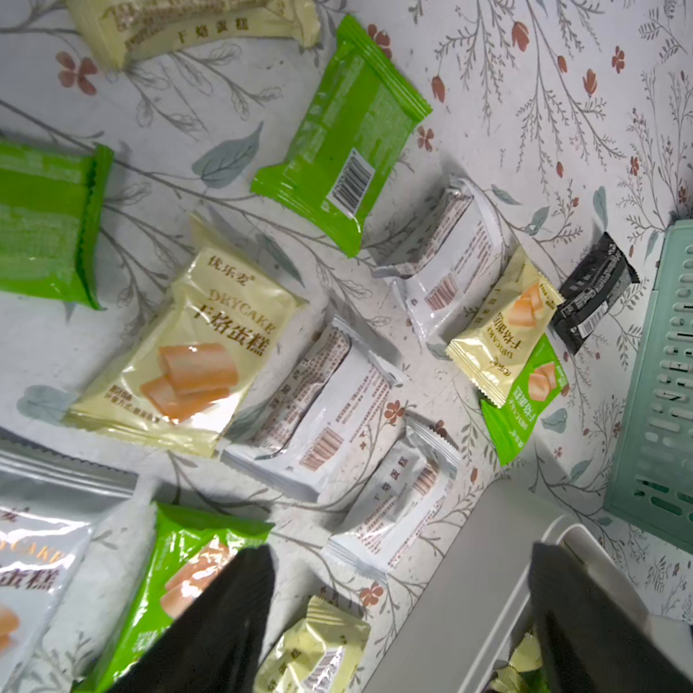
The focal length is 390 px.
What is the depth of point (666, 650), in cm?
22.7
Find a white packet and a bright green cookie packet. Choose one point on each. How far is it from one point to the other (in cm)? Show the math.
White packet: at (405, 492), depth ≈ 21.1 cm
Bright green cookie packet: at (540, 381), depth ≈ 27.0 cm
Difference in the image plane ≈ 10.8 cm
Depth difference = 27.0 − 21.1 = 5.9 cm
Straight-line distance = √(difference in the image plane² + depth difference²) = √(10.8² + 5.9²) = 12.3 cm
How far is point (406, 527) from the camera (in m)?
0.215
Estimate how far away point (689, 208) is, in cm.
38.4
